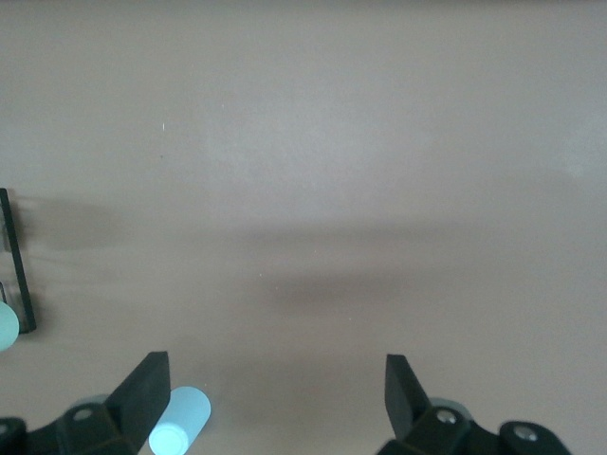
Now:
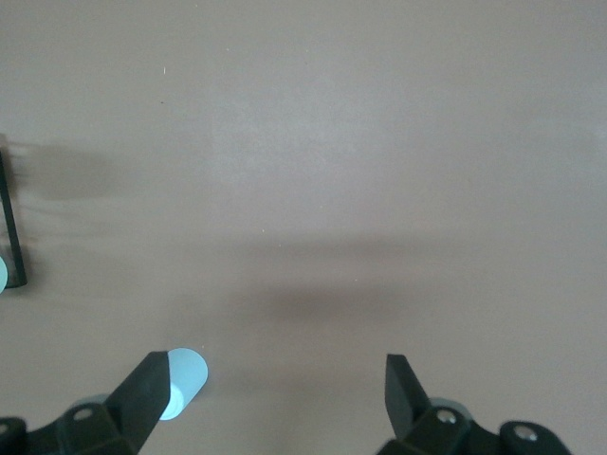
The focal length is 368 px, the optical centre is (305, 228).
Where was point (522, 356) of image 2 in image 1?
[511, 387]
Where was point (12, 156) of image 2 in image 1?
[21, 210]
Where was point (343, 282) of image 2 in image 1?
[338, 321]
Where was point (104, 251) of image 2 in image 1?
[110, 297]
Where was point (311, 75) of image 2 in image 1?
[303, 127]
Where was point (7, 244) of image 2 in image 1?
[17, 291]
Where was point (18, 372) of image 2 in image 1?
[29, 412]
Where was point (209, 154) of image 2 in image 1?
[207, 204]
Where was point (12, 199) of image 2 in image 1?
[22, 250]
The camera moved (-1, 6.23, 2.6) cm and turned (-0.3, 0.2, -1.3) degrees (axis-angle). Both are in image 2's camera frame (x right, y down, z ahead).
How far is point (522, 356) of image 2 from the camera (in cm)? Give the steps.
Same point in image 1: (511, 387)
Lens distortion: small
Without the rotation = (511, 387) rotated by (0.3, -0.2, 1.3) degrees = (505, 389)
Shift in y = 389 − 356 = 33 px
Pixels from centre = 389 − 228 = 161 px
Depth = (focal length × move down − pixels from centre × move ahead) ÷ shift = (368 × 6.23 − 161 × 2.6) ÷ 33 = (2292.64 − 418.6) ÷ 33 = 1874.04 ÷ 33 = 56.8 cm
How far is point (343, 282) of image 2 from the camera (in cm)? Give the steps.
Same point in image 1: (338, 321)
Lens distortion: small
Without the rotation = (338, 321) rotated by (0.3, -0.2, 1.3) degrees = (335, 320)
Shift in y = 320 − 282 = 38 px
Pixels from centre = 320 − 228 = 92 px
Depth = (focal length × move down − pixels from centre × move ahead) ÷ shift = (368 × 6.23 − 92 × 2.6) ÷ 38 = (2292.64 − 239.2) ÷ 38 = 2053.44 ÷ 38 = 54.0 cm
